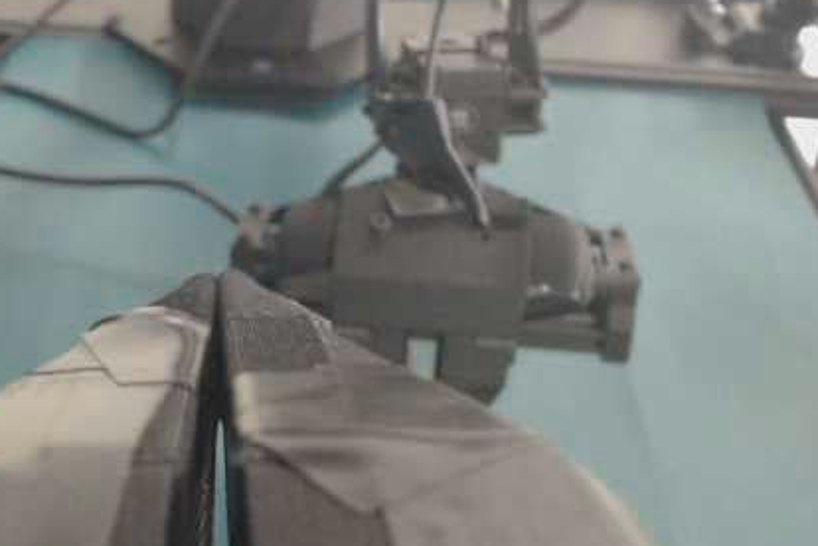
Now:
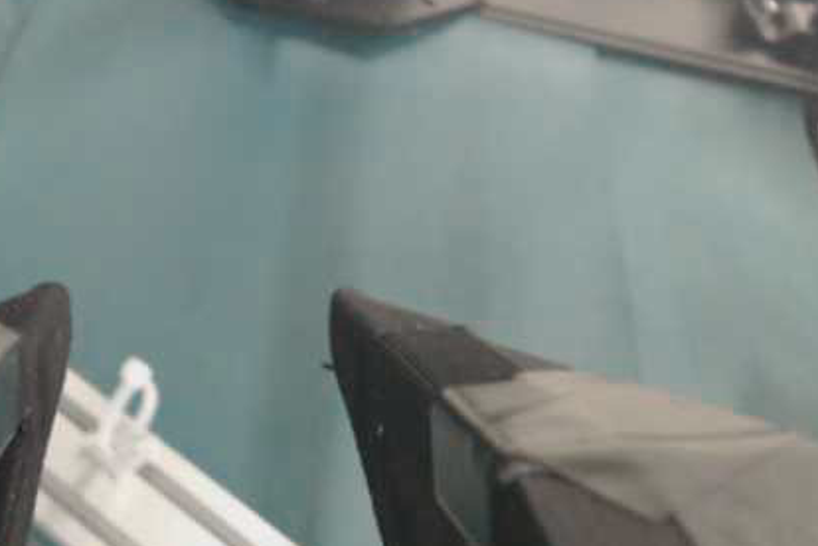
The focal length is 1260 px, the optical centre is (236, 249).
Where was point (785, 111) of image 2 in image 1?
[747, 111]
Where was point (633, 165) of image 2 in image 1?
[600, 186]
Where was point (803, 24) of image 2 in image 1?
[751, 23]
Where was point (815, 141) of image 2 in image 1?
[781, 136]
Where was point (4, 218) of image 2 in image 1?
out of view
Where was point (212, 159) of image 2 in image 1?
[176, 243]
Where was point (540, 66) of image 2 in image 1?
hidden
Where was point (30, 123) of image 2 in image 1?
out of view
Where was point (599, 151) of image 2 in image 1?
[565, 177]
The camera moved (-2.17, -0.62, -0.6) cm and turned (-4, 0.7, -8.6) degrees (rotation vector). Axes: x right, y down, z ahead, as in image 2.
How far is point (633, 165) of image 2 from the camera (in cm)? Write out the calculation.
Match in image 1: (600, 186)
Lens distortion: small
Corrected for the turn = (600, 186) rotated by (4, -0.7, 8.6) degrees = (597, 152)
Shift in x = 597 - 633 = -36 px
Pixels from centre = 597 - 236 = 361 px
Depth = (focal length * move right - pixels from centre * move ahead) / shift = (1260 * (-2.17) - 361 * (-0.6)) / (-36) = (-2734.2 - (-216.6)) / (-36) = -2517.6 / (-36) = 69.9 cm
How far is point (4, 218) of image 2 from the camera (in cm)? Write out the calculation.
Match in image 1: out of view, so can't triangulate
Estimated depth: about 57.7 cm
